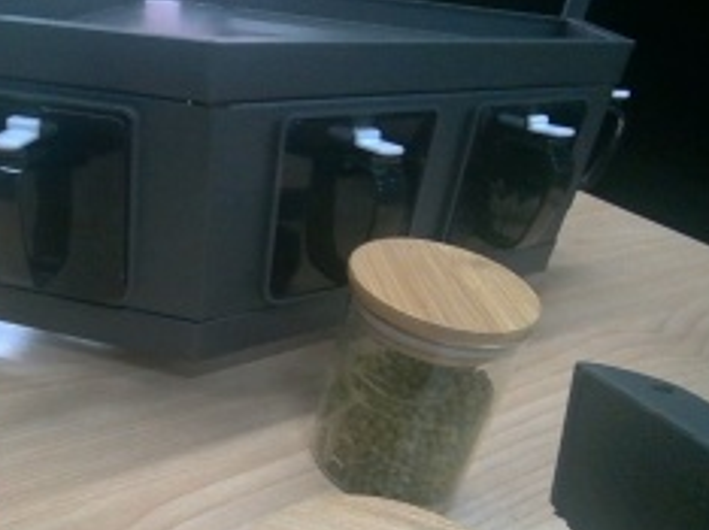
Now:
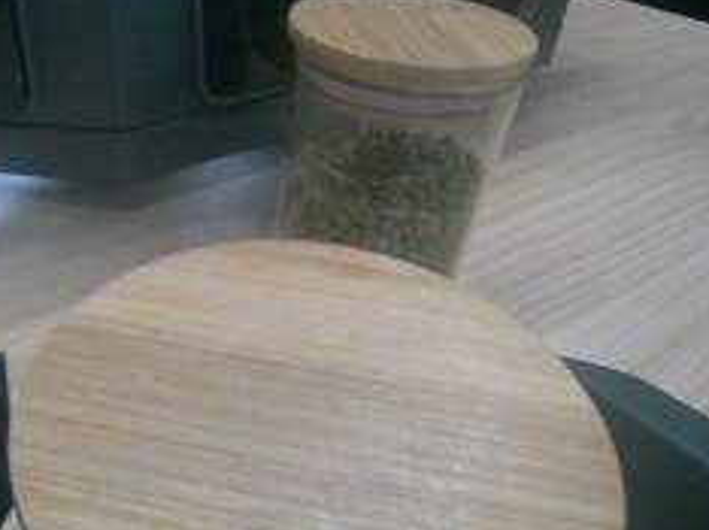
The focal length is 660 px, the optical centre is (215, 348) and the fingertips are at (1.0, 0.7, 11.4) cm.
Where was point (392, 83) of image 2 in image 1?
[429, 335]
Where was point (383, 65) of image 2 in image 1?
[424, 323]
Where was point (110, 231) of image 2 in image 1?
[176, 397]
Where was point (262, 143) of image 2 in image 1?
[306, 332]
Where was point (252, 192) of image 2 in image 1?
[294, 369]
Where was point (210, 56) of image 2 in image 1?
[275, 270]
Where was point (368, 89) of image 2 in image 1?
[410, 335]
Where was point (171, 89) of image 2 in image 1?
[240, 291]
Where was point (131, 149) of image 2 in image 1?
[202, 335]
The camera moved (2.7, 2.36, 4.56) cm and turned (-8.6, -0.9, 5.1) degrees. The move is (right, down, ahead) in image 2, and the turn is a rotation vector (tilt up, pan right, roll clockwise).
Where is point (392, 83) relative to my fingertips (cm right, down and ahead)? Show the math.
Match in image 1: (429, 335)
Lens distortion: small
Without the rotation = (429, 335) rotated by (8.6, 0.9, -5.1) degrees = (438, 215)
Disparity in y = 215 - 83 = 132 px
Pixels from centre = 215 - 348 = -133 px
Depth = (focal length · move down - pixels from centre · move ahead) / disparity = (660 · 2.36 - (-133) · 4.56) / 132 = (1557.6 - (-606.48)) / 132 = 2164.08 / 132 = 16.4 cm
Right of the camera = (x - centre x) · depth / focal length = (392 - 215) · 16.4 / 660 = 4.4 cm
Down from the camera = (y - centre y) · depth / focal length = (83 - 348) · 16.4 / 660 = -6.6 cm
From the fingertips = (right, down, depth) - fingertips = (4.4, -6.6, 16.4) - (1.0, 0.7, 11.4) = (3.4, -7.3, 5.0) cm
Between the fingers? no
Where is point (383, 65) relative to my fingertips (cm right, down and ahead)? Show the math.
Match in image 1: (424, 323)
Lens distortion: small
Without the rotation = (424, 323) rotated by (8.6, 0.9, -5.1) degrees = (432, 203)
Disparity in y = 203 - 65 = 138 px
Pixels from centre = 203 - 348 = -145 px
Depth = (focal length · move down - pixels from centre · move ahead) / disparity = (660 · 2.36 - (-145) · 4.56) / 138 = (1557.6 - (-661.2)) / 138 = 2218.8 / 138 = 16.1 cm
Right of the camera = (x - centre x) · depth / focal length = (383 - 215) · 16.1 / 660 = 4.1 cm
Down from the camera = (y - centre y) · depth / focal length = (65 - 348) · 16.1 / 660 = -6.9 cm
From the fingertips = (right, down, depth) - fingertips = (4.1, -6.9, 16.1) - (1.0, 0.7, 11.4) = (3.1, -7.6, 4.7) cm
Between the fingers? no
